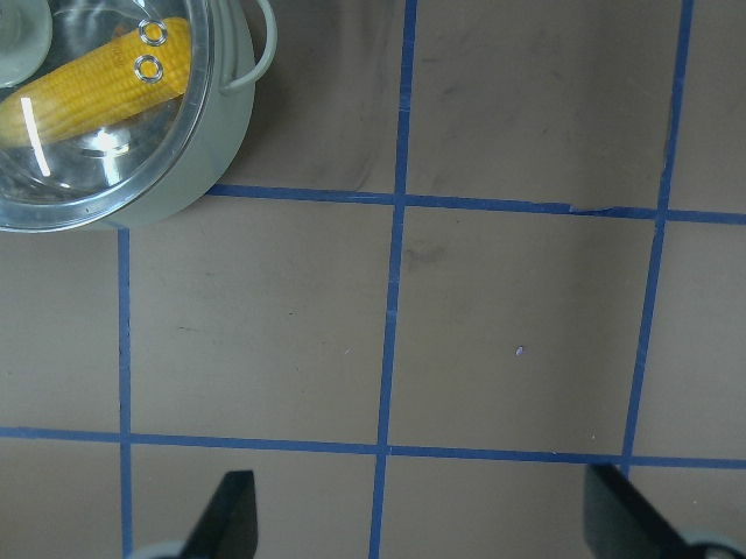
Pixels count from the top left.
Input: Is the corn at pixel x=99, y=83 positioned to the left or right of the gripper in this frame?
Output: left
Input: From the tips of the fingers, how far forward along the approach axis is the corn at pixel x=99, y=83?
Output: 23 cm
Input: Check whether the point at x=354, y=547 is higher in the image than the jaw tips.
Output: no
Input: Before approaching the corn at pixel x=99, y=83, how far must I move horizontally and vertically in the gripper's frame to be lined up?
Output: 20 cm to the left, then 17 cm up
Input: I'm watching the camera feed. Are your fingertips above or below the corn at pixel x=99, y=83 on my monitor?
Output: below
